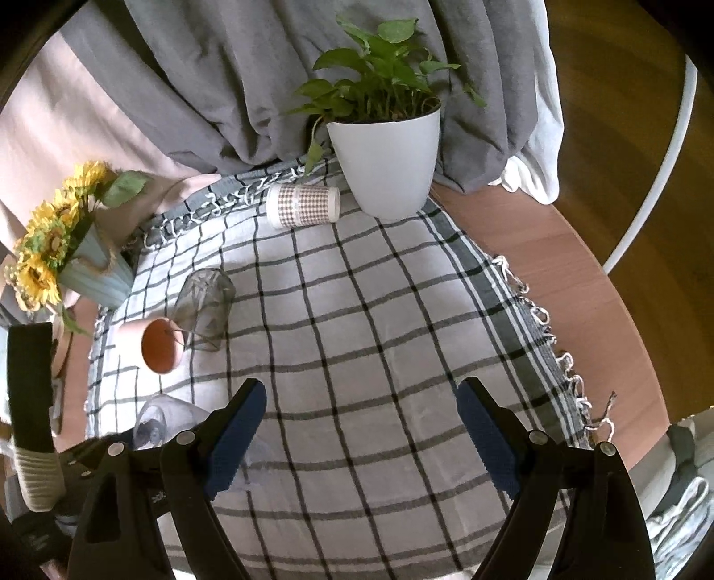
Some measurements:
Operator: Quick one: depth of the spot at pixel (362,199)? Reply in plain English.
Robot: The distance between the lens and the spot at pixel (362,199) is 352mm.
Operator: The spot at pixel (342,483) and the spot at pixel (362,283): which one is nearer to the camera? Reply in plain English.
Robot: Depth-wise, of the spot at pixel (342,483) and the spot at pixel (362,283), the nearer is the spot at pixel (342,483).
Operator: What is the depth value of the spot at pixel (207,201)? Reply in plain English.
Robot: The spot at pixel (207,201) is at a depth of 435mm.
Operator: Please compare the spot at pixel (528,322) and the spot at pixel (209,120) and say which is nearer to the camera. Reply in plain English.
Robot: Between the spot at pixel (209,120) and the spot at pixel (528,322), the nearer to the camera turns out to be the spot at pixel (528,322).
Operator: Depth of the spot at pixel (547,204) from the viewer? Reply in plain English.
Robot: Along the camera's viewing axis, the spot at pixel (547,204) is 347mm out.
